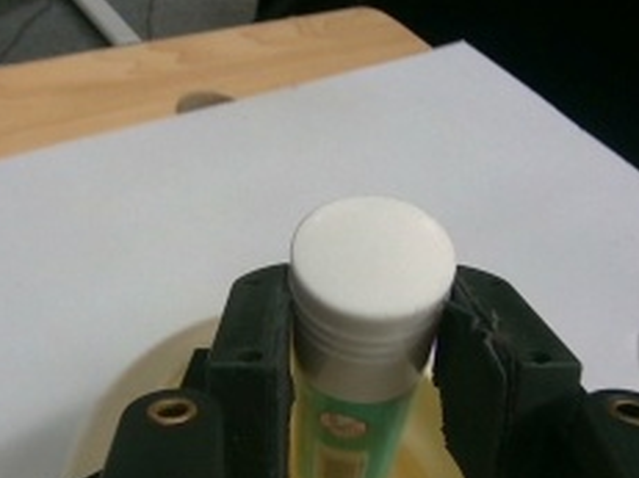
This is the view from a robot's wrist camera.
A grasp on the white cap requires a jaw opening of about 2.3cm.
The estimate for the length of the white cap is 3.5cm.
